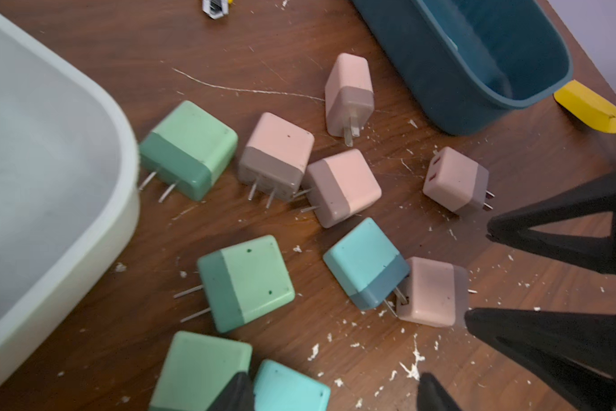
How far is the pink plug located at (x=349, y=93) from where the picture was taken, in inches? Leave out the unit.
9
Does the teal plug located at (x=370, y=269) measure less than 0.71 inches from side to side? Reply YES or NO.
NO
